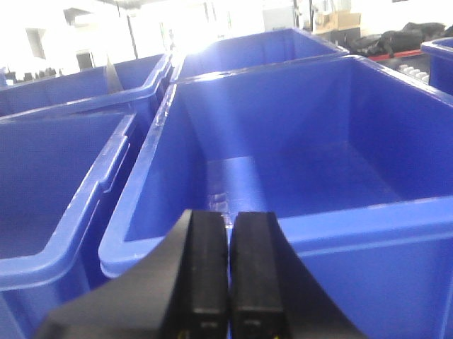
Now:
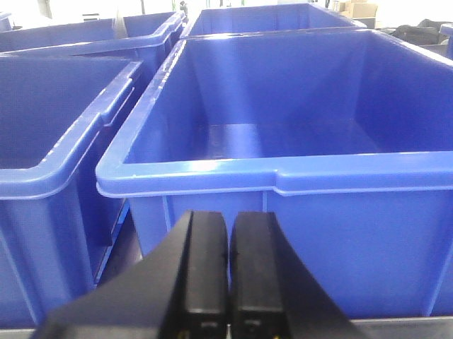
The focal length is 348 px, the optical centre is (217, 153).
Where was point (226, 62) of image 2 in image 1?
[217, 101]
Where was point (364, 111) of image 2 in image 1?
[357, 134]
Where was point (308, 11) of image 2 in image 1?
[293, 38]
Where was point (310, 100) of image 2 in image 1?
[303, 128]
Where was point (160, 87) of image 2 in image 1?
[154, 145]
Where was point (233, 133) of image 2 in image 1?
[231, 167]
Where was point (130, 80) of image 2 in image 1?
[125, 137]
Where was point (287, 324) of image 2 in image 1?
on the gripper
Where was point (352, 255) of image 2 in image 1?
[356, 304]
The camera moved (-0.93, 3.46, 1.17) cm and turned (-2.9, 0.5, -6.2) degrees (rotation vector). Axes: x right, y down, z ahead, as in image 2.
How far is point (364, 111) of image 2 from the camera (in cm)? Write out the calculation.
Match in image 1: (357, 134)
Lens distortion: small
With the camera's turn undone = (357, 134) rotated by (2.9, -0.5, 6.2) degrees = (356, 131)
Shift in y = 131 − 111 = 20 px
Pixels from centre = 131 − 153 = -22 px
Depth = (focal length × move down − pixels from centre × move ahead) / shift = (348 × 3.46 − (-22) × 1.17) / 20 = (1204.08 − (-25.74)) / 20 = 1229.82 / 20 = 61.5 cm
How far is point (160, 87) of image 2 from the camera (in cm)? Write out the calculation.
Match in image 1: (154, 145)
Lens distortion: small
With the camera's turn undone = (154, 145) rotated by (2.9, -0.5, 6.2) degrees = (153, 120)
Shift in y = 120 − 87 = 33 px
Pixels from centre = 120 − 153 = -33 px
Depth = (focal length × move down − pixels from centre × move ahead) / shift = (348 × 3.46 − (-33) × 1.17) / 33 = (1204.08 − (-38.61)) / 33 = 1242.69 / 33 = 37.7 cm
